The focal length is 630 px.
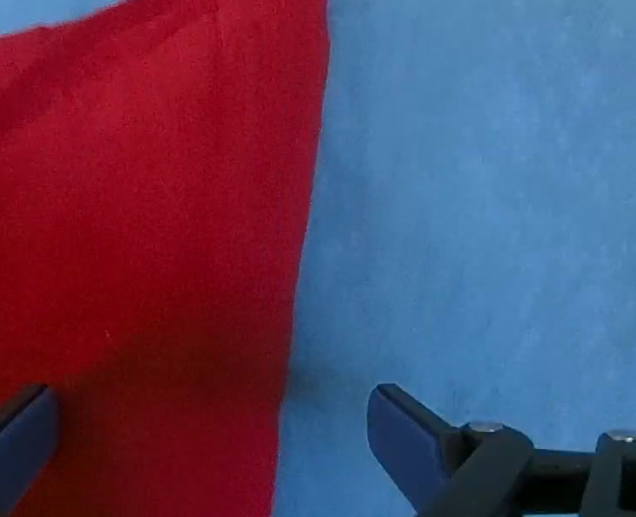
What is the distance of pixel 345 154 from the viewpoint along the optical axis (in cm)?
22.1

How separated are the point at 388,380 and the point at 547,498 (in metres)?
0.091

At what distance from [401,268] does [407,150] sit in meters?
0.048

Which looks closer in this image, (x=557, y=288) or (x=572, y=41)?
(x=557, y=288)

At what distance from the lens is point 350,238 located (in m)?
0.205

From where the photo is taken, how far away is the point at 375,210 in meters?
0.210

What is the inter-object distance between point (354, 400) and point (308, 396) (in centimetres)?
1.3

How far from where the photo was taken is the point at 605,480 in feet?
0.255

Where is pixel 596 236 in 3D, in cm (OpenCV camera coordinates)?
(9.1, -0.7, 19.1)

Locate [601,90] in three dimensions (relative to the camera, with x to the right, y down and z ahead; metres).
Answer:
(0.113, -0.064, 0.223)

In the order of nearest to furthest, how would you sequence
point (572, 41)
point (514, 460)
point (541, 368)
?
point (514, 460) < point (541, 368) < point (572, 41)

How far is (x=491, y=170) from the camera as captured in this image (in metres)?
0.211

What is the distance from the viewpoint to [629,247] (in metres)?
0.187

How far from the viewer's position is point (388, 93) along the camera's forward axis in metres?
0.238

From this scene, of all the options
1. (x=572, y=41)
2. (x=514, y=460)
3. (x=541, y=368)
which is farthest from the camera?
(x=572, y=41)

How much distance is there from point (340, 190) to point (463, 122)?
55 millimetres

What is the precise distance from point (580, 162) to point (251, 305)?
4.93 inches

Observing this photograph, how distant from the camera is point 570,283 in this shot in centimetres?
18.4

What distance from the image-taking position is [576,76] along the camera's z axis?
0.751 feet

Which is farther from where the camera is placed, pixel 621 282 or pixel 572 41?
pixel 572 41

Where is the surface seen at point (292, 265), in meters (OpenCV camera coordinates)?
(-0.007, 0.002, 0.183)

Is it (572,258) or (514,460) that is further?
(572,258)

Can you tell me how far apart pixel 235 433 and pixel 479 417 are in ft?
0.221
